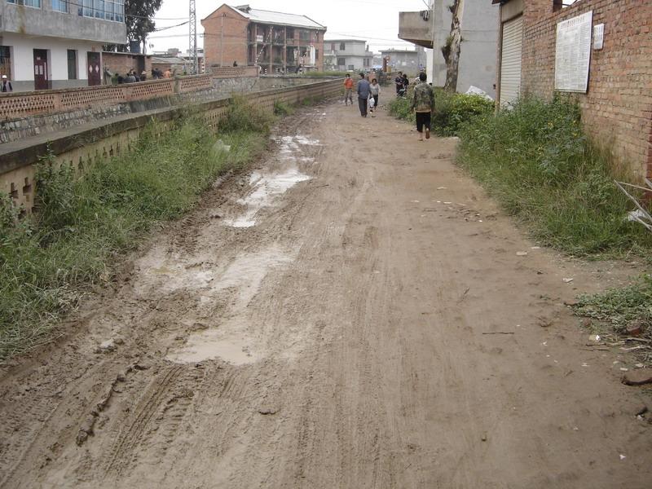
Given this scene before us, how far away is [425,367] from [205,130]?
1019 cm

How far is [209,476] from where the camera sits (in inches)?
144

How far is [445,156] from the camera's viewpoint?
50.2 feet

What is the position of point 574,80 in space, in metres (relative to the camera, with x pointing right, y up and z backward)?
(3.92, 2.59, -10.95)

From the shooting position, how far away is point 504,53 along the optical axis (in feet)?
57.4

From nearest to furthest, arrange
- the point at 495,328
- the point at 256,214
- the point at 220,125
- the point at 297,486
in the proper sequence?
the point at 297,486 < the point at 495,328 < the point at 256,214 < the point at 220,125

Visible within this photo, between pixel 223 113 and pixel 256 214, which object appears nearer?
pixel 256 214

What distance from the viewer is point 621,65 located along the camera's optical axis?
905cm

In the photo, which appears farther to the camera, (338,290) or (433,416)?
(338,290)

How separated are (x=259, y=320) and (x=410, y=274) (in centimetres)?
188

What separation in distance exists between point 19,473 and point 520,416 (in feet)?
9.39

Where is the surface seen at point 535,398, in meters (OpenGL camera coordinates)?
(1.34, -0.99, -4.45)

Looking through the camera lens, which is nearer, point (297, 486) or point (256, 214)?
point (297, 486)

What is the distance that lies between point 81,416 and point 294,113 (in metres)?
24.8

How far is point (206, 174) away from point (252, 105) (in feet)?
28.6

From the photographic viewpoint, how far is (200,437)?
4.01m

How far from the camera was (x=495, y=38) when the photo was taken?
82.9ft

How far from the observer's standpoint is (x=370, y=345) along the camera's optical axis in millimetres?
5285

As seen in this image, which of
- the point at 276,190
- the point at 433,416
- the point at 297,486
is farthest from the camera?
the point at 276,190

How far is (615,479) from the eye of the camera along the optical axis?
3596 millimetres

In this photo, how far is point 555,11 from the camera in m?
13.2

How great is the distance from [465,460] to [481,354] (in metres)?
1.46

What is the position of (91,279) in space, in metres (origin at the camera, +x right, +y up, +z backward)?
(-2.19, -0.32, -6.49)
